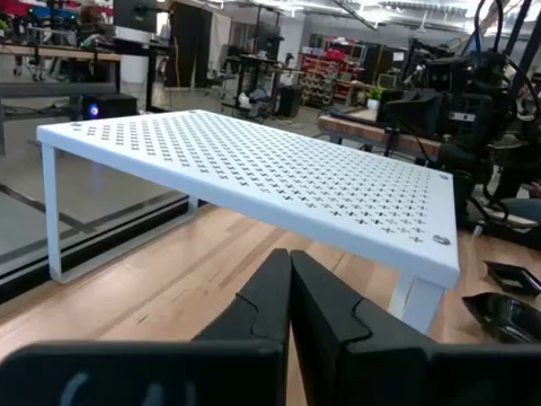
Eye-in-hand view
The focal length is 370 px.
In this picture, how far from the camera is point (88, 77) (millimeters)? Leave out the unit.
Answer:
3463
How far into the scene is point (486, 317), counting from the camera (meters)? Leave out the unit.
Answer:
0.427
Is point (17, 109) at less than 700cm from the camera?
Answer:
yep
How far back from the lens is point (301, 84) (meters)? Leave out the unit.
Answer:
4.161
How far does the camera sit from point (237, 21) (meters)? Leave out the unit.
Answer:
3.892
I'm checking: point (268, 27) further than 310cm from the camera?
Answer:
yep
